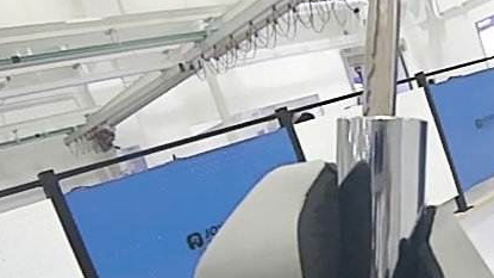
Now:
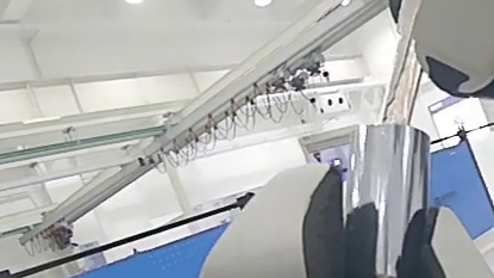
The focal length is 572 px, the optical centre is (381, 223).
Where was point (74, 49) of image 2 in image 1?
out of view
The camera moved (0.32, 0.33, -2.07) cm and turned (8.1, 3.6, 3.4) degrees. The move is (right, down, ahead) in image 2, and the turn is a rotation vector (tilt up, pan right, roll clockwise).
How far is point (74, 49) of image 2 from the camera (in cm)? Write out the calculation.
Same point in image 1: out of view, so can't triangulate
Estimated depth ≈ 547.4 cm
